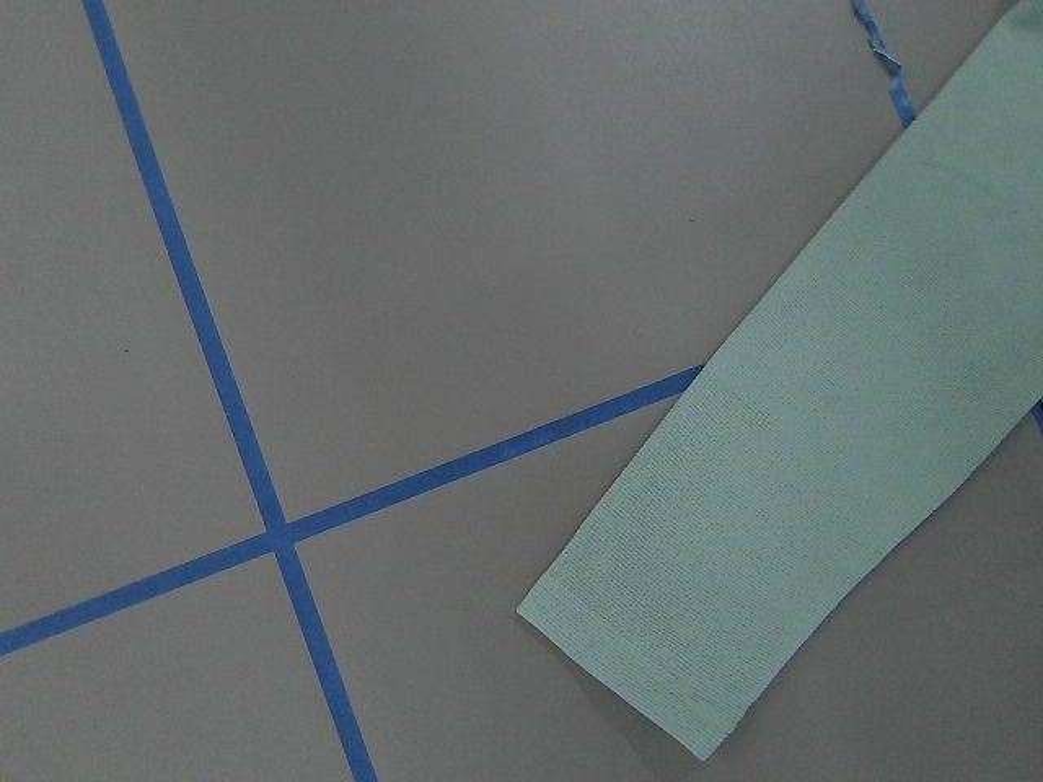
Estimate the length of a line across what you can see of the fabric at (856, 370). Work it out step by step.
Actual size: about 14.3 cm
Edge pixels: (767, 295), (973, 470)
Size in the image = sqrt((973 - 767)^2 + (470 - 295)^2) = 270 px
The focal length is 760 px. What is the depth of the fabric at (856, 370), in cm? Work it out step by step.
Distance from the camera = focal length * actual size / size in the image = 760 * 14.3 / 270 = 40.3 cm
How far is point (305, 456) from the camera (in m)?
0.373
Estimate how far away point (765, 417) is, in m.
0.395
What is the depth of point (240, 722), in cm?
35.5
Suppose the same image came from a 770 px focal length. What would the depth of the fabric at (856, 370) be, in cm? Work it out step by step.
Distance from the camera = focal length * actual size / size in the image = 770 * 14.3 / 270 = 40.8 cm
